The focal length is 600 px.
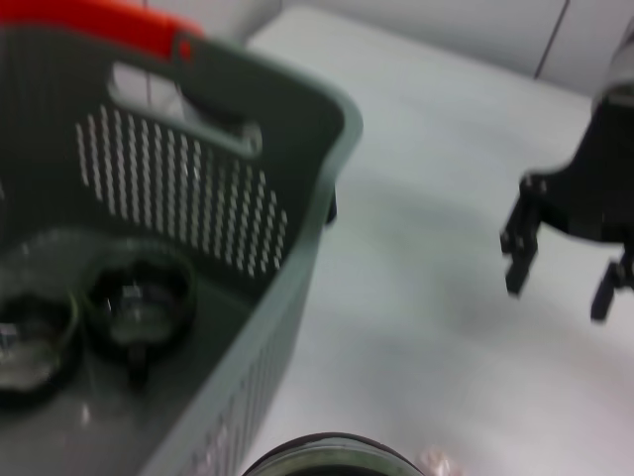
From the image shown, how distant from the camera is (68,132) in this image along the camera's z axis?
1.402ft

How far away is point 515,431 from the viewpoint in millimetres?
424

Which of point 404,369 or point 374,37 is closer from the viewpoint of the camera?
point 404,369

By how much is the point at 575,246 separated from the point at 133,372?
422mm

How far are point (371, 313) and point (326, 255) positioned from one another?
0.071 metres

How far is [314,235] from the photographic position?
294 millimetres

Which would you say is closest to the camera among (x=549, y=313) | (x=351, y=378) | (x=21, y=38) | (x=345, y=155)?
(x=345, y=155)

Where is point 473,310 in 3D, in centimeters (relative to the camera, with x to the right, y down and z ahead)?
(13.4, 5.7, 50.3)

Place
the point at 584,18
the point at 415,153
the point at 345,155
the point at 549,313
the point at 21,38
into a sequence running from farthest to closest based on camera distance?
the point at 584,18
the point at 415,153
the point at 549,313
the point at 21,38
the point at 345,155

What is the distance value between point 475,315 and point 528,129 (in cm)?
33.4

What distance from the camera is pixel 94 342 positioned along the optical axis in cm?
40.9

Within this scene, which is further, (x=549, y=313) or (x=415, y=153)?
(x=415, y=153)

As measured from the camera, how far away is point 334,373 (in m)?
0.436

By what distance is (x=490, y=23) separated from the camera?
84.9 centimetres

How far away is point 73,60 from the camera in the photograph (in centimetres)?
39.2

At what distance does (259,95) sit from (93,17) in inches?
4.51

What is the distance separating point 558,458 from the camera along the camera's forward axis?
0.414 metres

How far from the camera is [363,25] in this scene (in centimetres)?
88.4

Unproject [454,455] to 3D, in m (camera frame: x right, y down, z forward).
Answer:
(0.095, 0.142, 0.404)

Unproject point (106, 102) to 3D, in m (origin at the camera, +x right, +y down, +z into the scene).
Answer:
(-0.137, -0.094, 0.407)

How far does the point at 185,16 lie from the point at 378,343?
15.66 inches

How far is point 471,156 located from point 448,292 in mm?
220

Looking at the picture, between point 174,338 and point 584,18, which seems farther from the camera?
point 584,18
